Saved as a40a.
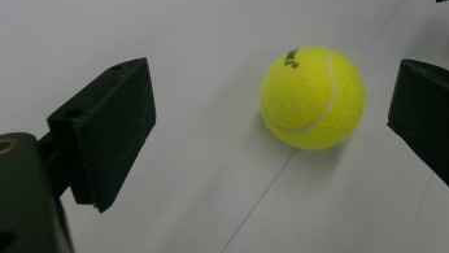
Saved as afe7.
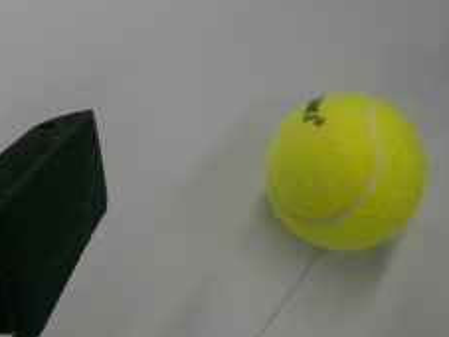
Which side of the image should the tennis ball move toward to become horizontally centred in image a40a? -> left
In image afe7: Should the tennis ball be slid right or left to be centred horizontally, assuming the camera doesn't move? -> left
